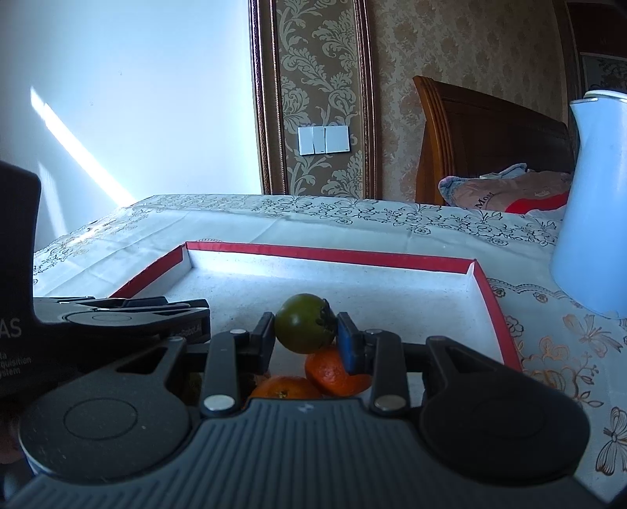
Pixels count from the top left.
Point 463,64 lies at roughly 40.2 inches from the camera.
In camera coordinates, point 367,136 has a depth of 37.2 inches.
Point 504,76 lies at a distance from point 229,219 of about 65.5 inches.
